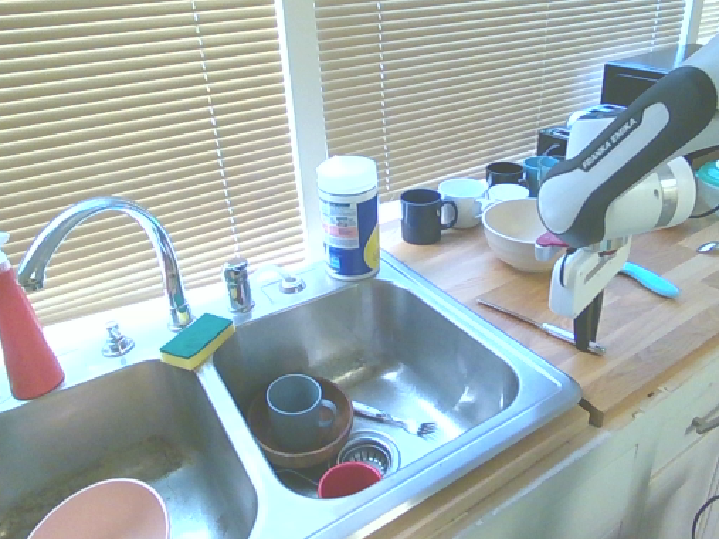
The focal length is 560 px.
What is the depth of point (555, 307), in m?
0.732
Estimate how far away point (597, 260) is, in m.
0.753
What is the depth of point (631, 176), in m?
0.535
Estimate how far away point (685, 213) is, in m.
0.631
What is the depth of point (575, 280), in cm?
71.0
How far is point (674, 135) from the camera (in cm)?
48.7
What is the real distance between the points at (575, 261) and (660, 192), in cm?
14.9
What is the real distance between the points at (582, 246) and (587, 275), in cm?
14.4
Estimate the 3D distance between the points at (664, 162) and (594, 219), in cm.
9.8
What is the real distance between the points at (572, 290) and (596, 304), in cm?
12.2
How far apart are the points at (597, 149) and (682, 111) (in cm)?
9.9
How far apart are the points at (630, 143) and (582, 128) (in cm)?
18.0
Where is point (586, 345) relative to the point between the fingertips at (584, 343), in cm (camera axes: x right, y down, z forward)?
-0.3, -0.1, -1.4
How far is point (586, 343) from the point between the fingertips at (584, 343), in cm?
1.6
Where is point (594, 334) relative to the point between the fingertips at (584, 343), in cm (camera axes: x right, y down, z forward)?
1.0, -1.7, -1.1
